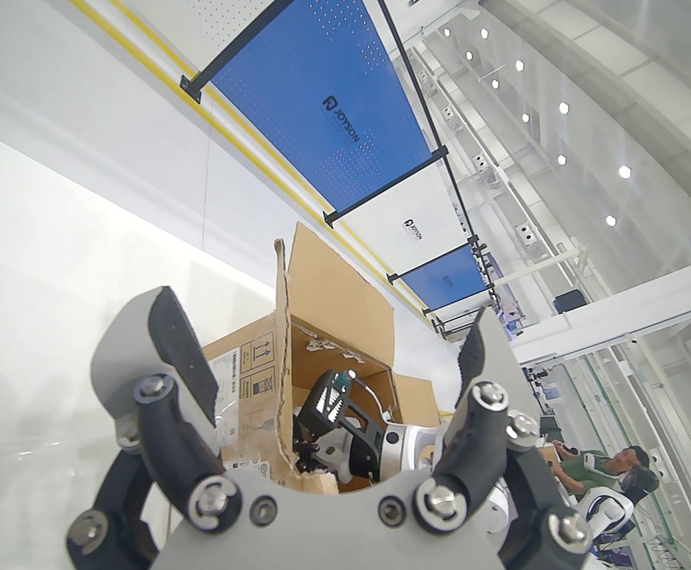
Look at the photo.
At what distance from the camera does the spot at x=547, y=239 appear? (in m) 7.7 meters.
Which one is farther, camera-wise: the spot at x=534, y=150 or the spot at x=191, y=311? The spot at x=534, y=150.
Which is farther from the spot the photo was taken from, the spot at x=611, y=208 or the spot at x=147, y=39? The spot at x=611, y=208.
Guess how far the spot at x=401, y=462 is from the lens. (in m) 0.3 meters.
